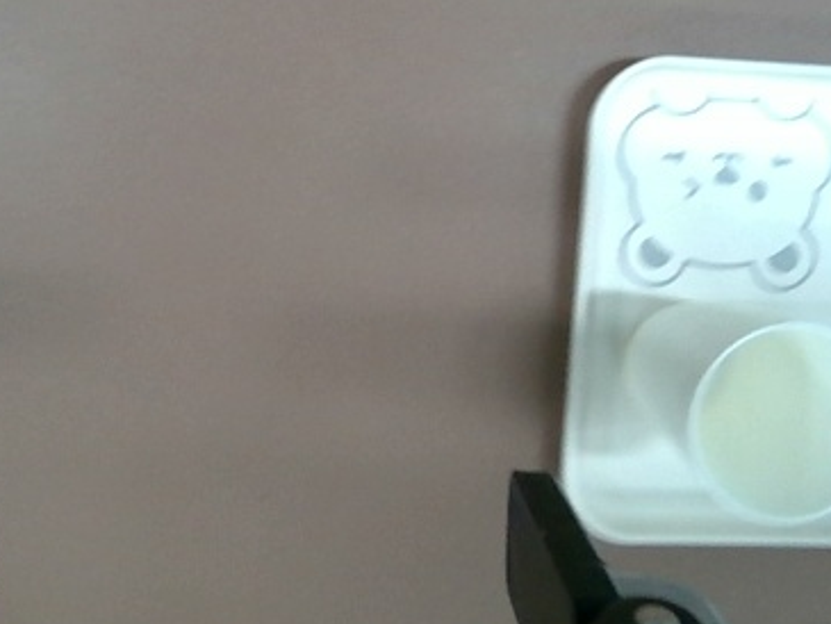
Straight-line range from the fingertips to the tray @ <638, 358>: 27cm.
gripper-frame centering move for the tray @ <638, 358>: Right by 16cm, down by 3cm.
